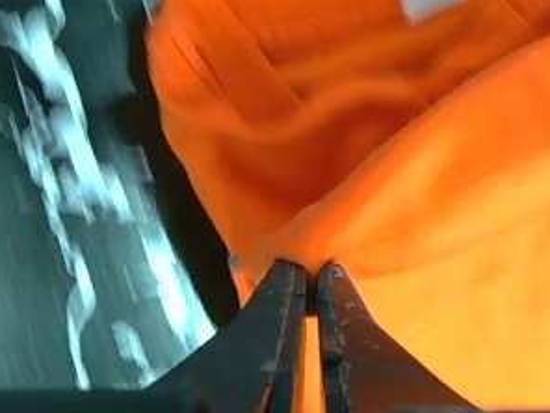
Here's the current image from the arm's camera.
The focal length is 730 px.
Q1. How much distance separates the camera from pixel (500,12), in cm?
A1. 24.1

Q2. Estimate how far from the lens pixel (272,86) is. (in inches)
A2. 8.7

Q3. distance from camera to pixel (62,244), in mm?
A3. 233

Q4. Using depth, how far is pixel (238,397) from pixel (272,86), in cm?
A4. 15.6

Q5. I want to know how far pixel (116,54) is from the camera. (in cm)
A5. 22.3

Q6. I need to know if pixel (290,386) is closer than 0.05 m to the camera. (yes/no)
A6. no

